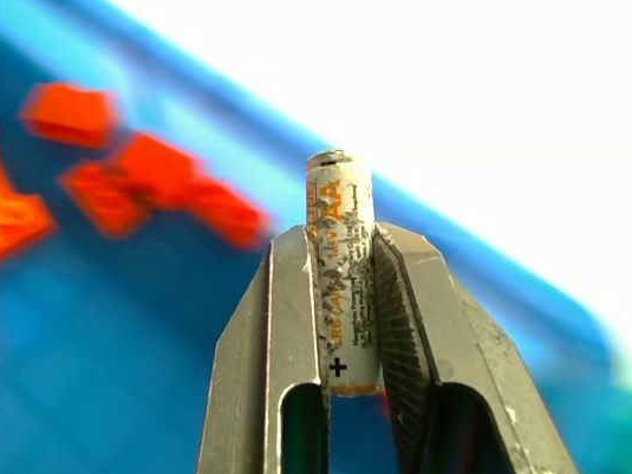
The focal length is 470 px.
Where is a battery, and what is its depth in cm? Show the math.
Position in the image: (340, 200)
Endpoints: (336, 150), (348, 395)
Span in pixels = √((348 - 336)² + (395 - 150)²) = 245 px
Real span ≈ 4.8 cm
Distance = focal length × real span / span in pixels = 470 × 4.8 / 245 = 9.2 cm
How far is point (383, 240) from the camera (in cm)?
8.8
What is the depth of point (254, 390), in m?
0.059
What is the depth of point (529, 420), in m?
0.055
